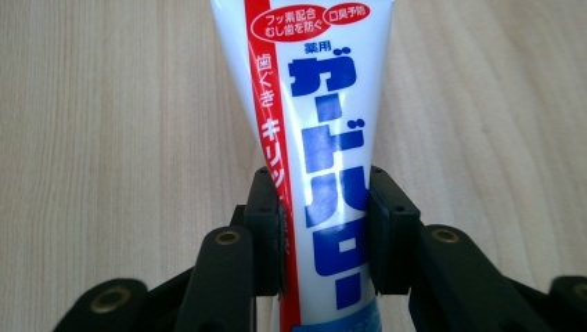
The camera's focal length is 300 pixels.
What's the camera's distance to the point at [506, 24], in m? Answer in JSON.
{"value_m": 0.152}
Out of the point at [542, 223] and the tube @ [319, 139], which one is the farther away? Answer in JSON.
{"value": "point at [542, 223]"}
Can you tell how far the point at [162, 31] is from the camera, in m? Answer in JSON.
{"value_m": 0.148}
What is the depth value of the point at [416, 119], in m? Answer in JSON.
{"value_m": 0.143}
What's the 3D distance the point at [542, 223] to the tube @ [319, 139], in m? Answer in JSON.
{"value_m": 0.126}
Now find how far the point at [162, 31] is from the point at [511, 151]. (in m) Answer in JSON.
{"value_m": 0.179}
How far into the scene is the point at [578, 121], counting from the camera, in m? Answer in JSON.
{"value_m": 0.144}
